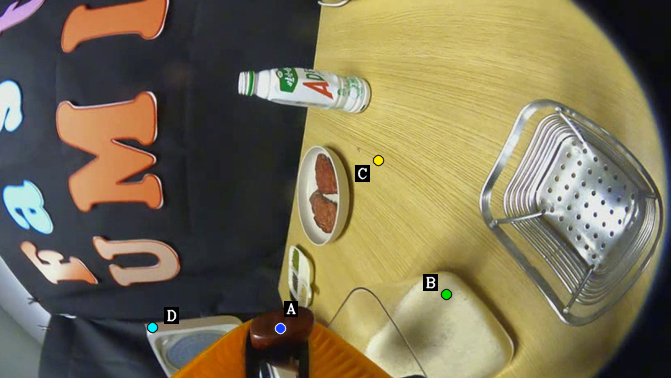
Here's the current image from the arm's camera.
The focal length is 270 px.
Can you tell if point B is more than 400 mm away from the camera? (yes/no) no
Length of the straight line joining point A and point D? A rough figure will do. Somewhere around 456 mm.
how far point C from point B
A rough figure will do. Close to 231 mm.
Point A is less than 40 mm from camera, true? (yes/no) no
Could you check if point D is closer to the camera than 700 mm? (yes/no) yes
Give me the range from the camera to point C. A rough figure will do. The camera is 377 mm from point C.
